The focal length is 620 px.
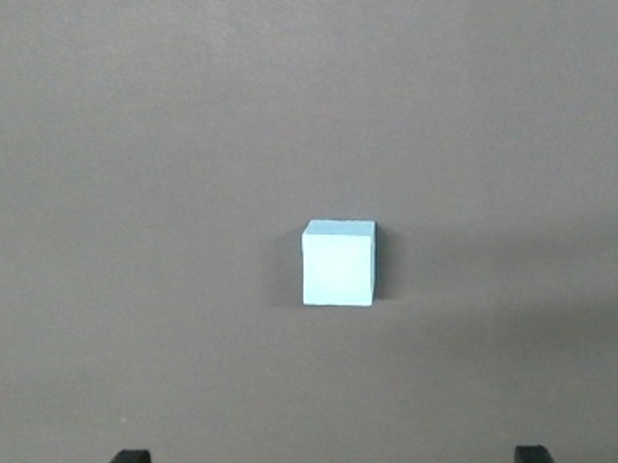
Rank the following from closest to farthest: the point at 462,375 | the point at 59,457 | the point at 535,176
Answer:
the point at 535,176 → the point at 462,375 → the point at 59,457

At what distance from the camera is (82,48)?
57.8cm

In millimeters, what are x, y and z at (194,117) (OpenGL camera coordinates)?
(-102, 102, -576)

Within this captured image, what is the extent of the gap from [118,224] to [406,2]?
0.333 m

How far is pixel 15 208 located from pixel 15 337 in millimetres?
133

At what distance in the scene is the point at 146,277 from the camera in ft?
2.021

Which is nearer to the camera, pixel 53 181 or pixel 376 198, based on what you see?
pixel 376 198

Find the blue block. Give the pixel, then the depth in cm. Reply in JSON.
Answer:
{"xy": [337, 262], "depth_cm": 51.7}

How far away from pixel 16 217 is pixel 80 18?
0.648 feet

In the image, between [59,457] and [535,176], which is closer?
[535,176]

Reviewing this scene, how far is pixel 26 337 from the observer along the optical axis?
2.126 ft

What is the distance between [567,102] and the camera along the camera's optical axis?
0.523 metres

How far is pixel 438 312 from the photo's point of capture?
58.0cm

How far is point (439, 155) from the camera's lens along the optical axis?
0.550m

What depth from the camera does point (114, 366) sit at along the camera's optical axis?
641mm

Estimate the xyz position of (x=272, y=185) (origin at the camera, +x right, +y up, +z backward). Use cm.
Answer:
(-3.2, 4.1, -57.9)

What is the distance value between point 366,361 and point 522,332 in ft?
0.504

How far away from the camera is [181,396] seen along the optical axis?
2.092 feet
